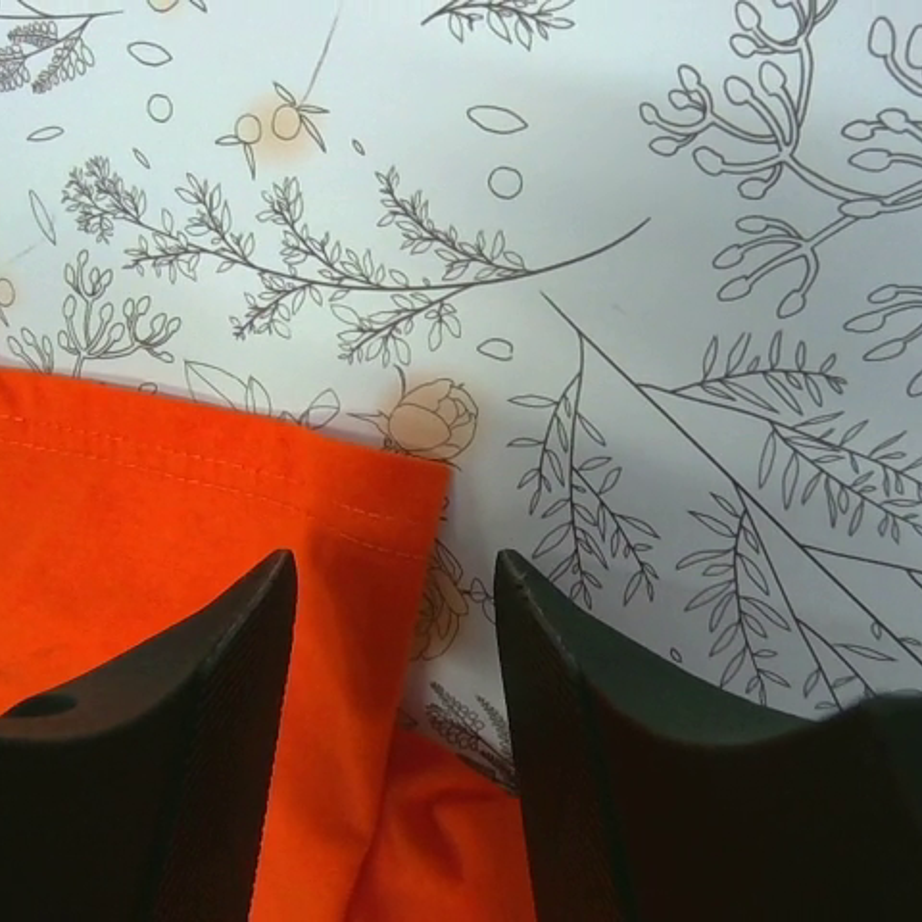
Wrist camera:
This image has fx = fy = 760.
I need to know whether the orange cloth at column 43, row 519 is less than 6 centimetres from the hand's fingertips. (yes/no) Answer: No.
